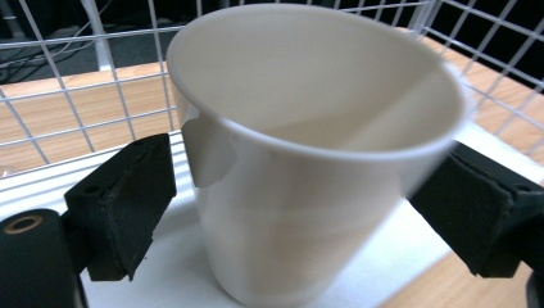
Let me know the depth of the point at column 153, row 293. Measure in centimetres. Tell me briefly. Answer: About 12.3cm.
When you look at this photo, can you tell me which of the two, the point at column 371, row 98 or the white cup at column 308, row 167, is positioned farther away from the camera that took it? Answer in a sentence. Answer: The point at column 371, row 98 is deeper.
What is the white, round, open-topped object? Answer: A cup
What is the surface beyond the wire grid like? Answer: Light brown, wood-look surface
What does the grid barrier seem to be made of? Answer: It seems to be made of white-coated metal wire.
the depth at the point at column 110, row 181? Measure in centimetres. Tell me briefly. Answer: About 6.5cm.
